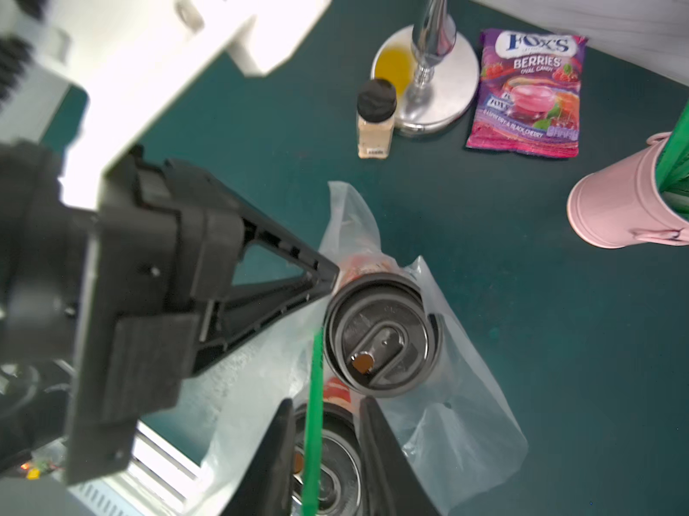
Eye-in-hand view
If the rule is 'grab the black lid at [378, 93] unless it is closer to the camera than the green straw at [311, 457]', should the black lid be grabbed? yes
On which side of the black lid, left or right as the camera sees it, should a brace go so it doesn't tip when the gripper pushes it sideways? right
